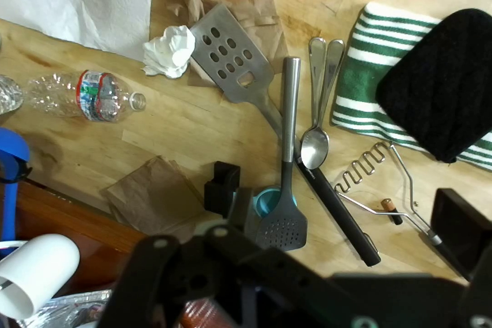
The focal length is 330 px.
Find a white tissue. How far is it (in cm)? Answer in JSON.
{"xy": [170, 48], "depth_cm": 46.6}
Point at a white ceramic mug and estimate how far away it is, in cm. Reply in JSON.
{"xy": [40, 265], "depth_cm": 45.3}
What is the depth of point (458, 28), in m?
0.403
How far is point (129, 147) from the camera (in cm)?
60.5
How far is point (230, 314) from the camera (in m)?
0.108
